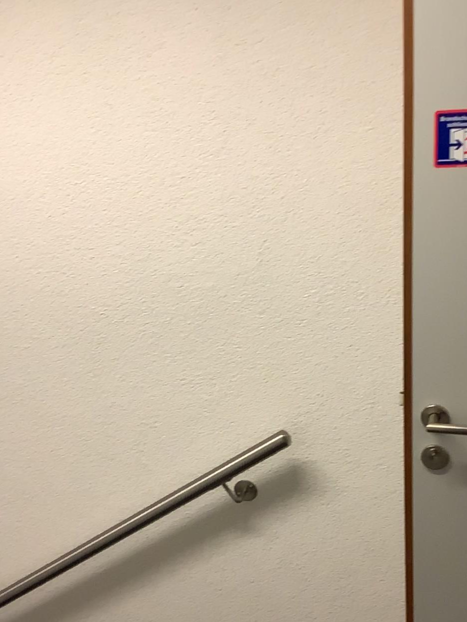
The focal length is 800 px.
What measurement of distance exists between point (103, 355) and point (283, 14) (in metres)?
0.88

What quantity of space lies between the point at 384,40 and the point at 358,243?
40 cm

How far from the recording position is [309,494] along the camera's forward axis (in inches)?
75.7

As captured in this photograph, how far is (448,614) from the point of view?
62.9 inches

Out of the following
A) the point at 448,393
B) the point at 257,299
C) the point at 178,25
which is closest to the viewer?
the point at 448,393

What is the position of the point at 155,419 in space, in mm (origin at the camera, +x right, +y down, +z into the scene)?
(-192, 270, 1979)

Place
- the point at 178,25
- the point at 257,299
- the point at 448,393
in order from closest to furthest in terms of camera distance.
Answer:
the point at 448,393, the point at 178,25, the point at 257,299

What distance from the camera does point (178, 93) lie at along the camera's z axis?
1727mm

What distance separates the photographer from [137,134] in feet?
5.84

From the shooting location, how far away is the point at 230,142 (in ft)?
5.67

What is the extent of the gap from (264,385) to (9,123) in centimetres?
83

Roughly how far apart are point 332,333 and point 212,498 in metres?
0.54

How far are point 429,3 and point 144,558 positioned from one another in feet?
5.00

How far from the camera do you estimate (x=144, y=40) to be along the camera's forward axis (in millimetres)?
1714

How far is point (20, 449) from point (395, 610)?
41.2 inches

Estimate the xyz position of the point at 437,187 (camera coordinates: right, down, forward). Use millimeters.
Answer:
(350, -213, 1369)

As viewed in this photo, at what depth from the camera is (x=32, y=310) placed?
1.98 meters

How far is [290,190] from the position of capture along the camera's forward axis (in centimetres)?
172

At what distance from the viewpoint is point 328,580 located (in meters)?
1.97

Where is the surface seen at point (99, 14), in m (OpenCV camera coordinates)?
(-0.28, -0.62, 1.72)

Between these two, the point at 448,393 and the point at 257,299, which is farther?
the point at 257,299

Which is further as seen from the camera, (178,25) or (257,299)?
(257,299)

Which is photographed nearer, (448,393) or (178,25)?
(448,393)
